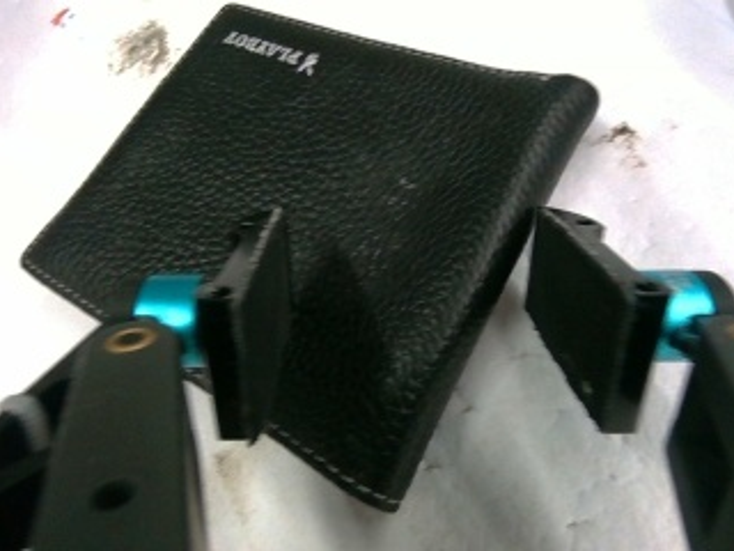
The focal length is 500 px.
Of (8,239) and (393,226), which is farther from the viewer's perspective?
(8,239)

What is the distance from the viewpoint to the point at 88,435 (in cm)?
5.3

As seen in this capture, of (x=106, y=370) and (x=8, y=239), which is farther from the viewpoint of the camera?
(x=8, y=239)

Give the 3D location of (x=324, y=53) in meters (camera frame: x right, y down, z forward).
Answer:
(-0.011, -0.058, 0.130)

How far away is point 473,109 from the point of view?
0.11m

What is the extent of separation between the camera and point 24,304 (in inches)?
5.59

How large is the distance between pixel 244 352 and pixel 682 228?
0.09 m

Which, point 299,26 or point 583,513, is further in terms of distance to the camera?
point 299,26

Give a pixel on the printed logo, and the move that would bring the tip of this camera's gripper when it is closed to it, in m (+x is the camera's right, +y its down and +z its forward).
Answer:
(271, 51), offset (-0.036, -0.067, 0.024)

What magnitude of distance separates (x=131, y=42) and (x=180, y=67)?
0.163ft

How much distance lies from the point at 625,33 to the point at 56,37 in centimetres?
19.8

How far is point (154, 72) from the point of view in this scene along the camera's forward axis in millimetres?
167

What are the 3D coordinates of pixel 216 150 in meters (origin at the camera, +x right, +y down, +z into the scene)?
(-0.038, -0.032, 0.127)

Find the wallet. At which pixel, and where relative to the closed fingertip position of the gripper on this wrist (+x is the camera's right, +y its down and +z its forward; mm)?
(391, 230), offset (-5, -16, -9)

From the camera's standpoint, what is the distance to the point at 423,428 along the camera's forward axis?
0.09m

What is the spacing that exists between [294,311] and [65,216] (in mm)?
76

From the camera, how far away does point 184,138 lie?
0.429 ft

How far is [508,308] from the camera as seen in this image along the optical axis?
0.347ft

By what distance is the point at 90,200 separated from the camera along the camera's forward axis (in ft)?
0.43
